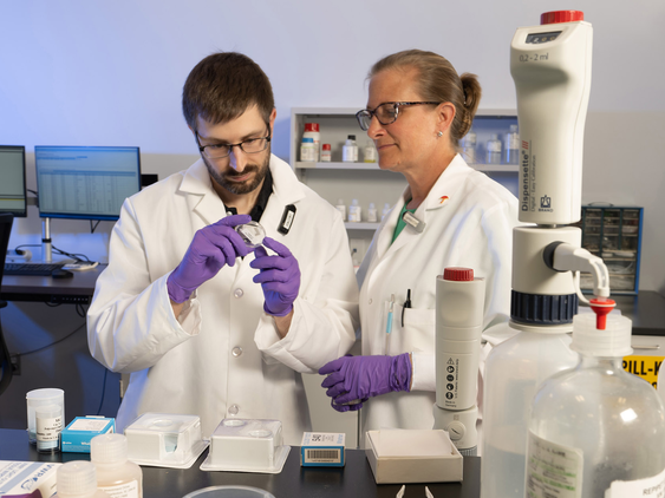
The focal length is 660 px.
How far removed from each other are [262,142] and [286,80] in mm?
1933

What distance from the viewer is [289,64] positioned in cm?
342

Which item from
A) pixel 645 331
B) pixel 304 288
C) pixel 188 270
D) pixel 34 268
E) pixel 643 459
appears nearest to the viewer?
pixel 643 459

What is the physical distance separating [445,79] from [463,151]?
143cm

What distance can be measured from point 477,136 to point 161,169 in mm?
1667

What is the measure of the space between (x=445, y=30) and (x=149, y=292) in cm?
238

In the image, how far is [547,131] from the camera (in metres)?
0.67

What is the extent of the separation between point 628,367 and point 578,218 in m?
1.74

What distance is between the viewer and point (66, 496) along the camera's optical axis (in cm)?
67

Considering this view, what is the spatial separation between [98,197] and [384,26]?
5.51 feet

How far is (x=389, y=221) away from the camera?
6.04ft

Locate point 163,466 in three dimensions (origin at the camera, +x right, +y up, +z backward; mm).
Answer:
(-266, -344, -1061)

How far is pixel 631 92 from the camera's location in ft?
10.5

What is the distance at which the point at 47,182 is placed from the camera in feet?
11.1

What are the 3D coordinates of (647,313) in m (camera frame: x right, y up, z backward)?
(1.31, -0.27, -2.75)

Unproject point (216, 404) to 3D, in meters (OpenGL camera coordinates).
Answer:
(-0.28, -0.38, -1.65)

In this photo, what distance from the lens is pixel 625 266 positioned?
10.4 feet

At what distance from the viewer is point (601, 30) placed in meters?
3.18

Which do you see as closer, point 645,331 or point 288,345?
point 288,345

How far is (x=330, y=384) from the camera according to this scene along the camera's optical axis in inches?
62.4

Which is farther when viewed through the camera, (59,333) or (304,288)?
(59,333)

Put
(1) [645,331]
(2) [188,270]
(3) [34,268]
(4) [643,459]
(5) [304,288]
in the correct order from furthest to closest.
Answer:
(3) [34,268]
(1) [645,331]
(5) [304,288]
(2) [188,270]
(4) [643,459]

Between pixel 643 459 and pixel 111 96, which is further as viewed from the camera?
pixel 111 96
